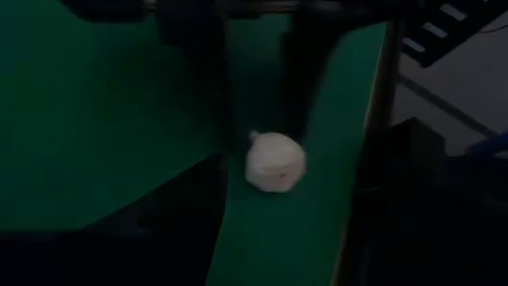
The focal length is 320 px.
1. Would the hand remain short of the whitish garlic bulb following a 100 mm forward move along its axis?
no
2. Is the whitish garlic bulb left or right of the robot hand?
left
